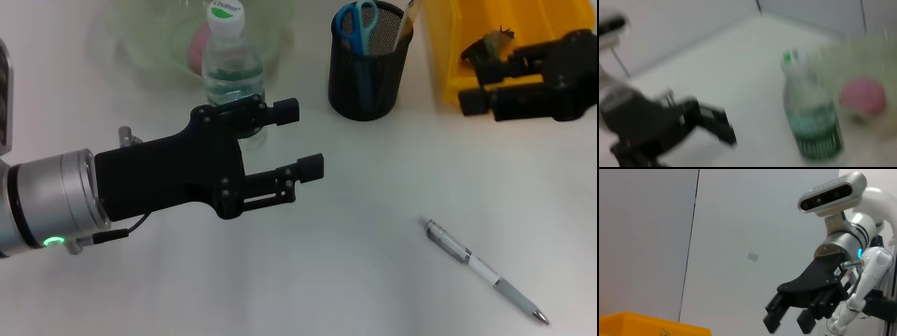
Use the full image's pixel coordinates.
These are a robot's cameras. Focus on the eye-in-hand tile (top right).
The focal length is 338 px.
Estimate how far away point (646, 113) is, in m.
0.39
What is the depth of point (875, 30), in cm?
61.6
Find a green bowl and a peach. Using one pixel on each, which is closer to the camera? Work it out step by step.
Green bowl: pixel (889, 60), depth ≈ 57.2 cm
Peach: pixel (861, 94), depth ≈ 47.8 cm
Comparison: 47.8 < 57.2
Closer: peach
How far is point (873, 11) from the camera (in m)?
0.60
